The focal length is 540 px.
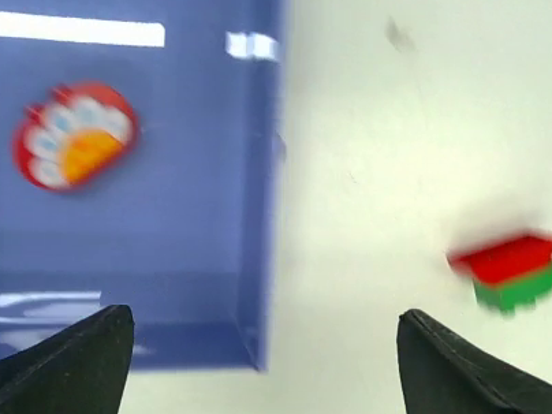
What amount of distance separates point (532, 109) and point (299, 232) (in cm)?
17.8

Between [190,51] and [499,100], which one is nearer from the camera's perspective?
[190,51]

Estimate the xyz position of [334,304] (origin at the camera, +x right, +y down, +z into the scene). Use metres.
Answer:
(0.038, 0.064, 0.347)

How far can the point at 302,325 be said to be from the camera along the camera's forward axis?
1.127 feet

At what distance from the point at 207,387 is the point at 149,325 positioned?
0.06m

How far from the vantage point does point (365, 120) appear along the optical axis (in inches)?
13.34

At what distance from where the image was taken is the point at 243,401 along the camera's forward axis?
1.117 ft

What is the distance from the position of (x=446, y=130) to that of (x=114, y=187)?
21.0cm

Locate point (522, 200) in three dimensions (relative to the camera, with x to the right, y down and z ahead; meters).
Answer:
(0.170, -0.005, 0.367)

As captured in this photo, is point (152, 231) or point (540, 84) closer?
point (152, 231)

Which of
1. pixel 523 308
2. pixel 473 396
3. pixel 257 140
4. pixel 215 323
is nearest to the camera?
pixel 473 396

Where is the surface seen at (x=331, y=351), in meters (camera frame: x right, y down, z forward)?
(0.037, 0.097, 0.349)

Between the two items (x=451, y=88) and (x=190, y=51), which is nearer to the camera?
(x=190, y=51)

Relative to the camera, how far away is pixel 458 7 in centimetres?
34.4

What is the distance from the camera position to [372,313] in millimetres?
353

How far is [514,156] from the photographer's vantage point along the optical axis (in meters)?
0.36

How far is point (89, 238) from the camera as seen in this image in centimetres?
30.8

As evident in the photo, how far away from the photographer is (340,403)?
35.4cm

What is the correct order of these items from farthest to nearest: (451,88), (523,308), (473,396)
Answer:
(523,308), (451,88), (473,396)

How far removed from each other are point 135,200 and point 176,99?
6.2cm

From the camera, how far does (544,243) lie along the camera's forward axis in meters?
0.34

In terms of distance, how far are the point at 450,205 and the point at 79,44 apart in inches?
9.67

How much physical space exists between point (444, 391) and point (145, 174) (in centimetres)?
24.2
